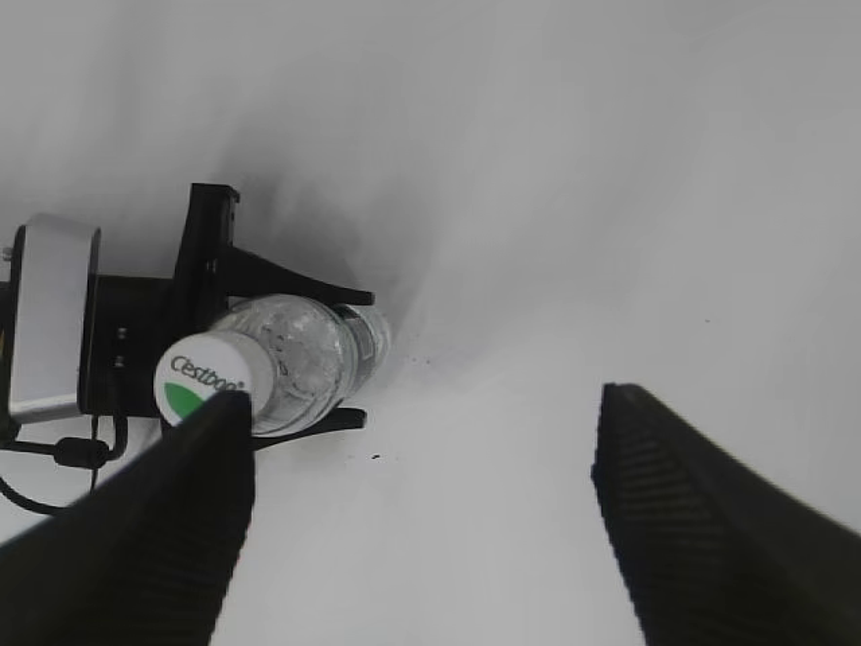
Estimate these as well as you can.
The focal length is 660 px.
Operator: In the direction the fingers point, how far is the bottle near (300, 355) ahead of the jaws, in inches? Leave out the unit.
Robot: 5.1
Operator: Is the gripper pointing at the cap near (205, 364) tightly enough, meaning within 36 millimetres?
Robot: No.
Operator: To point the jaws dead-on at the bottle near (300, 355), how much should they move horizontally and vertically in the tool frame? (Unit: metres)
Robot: left: 0.048, down: 0.055
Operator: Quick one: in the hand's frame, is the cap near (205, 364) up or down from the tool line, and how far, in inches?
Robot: down: 1.1
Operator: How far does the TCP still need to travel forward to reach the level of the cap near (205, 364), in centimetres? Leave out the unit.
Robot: 7.8
